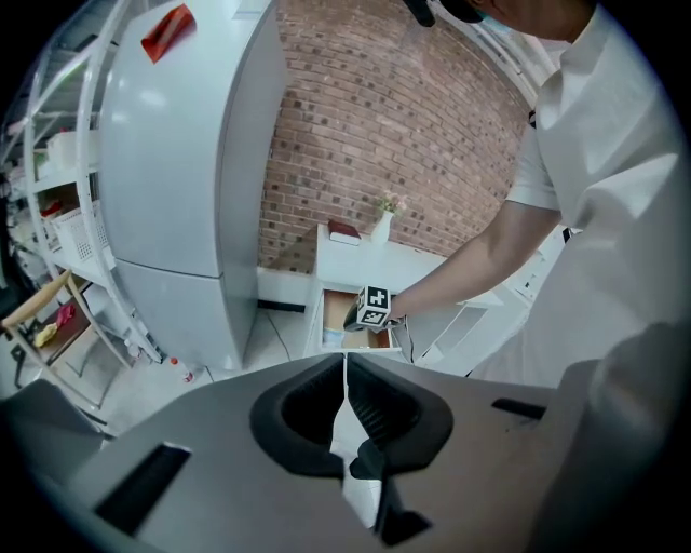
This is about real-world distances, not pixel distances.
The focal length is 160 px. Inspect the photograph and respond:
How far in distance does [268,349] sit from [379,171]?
4.920 feet

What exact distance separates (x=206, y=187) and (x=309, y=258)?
0.96 m

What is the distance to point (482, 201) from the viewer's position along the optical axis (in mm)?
1247

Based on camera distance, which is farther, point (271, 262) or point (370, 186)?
point (271, 262)

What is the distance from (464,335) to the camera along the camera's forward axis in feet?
4.02

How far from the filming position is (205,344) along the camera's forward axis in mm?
647

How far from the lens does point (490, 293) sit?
42.55 inches

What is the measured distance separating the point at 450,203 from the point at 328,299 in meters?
1.30

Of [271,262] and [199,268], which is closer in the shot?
[199,268]

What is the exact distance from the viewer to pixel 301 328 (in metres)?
1.35

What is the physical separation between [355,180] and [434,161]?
25.15 inches

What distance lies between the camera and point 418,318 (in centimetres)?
134.7

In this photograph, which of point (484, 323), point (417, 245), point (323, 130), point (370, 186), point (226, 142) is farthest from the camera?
point (484, 323)

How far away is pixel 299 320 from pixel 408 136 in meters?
1.69

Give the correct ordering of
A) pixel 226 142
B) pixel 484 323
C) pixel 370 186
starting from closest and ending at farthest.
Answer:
pixel 226 142 → pixel 370 186 → pixel 484 323

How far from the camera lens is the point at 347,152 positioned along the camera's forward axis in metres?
0.90

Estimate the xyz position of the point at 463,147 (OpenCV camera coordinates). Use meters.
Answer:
(0.923, -1.027, 0.948)

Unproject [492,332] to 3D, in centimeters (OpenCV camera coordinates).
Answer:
(166.0, 66.0, 146.4)

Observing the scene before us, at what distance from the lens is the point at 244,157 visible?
464mm

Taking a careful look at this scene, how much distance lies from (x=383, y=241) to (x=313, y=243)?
52.0 centimetres

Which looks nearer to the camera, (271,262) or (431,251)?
(271,262)

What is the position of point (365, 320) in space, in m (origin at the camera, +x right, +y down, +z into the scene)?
(0.043, 0.115, 0.405)

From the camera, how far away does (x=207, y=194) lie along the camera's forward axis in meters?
0.34
